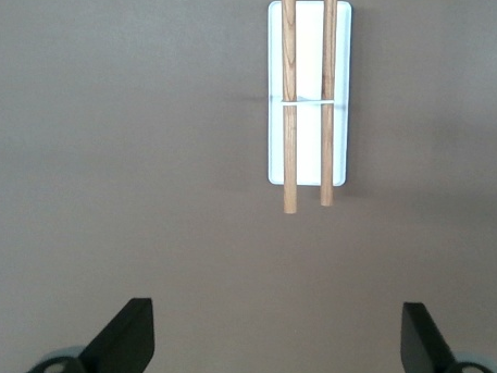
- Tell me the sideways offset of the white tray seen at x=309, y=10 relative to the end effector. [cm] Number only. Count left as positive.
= -1.6
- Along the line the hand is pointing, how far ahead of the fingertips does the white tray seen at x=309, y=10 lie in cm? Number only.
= 38.5
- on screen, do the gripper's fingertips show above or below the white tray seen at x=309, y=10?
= below
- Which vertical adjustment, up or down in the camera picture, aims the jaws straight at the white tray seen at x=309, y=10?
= up
